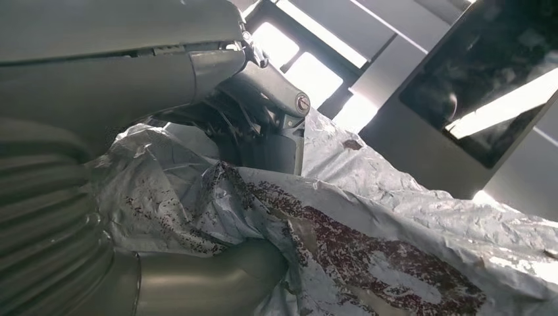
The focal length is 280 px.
depth of the spot at (484, 187)
Reply in plain English. About 29.9 centimeters from the camera.
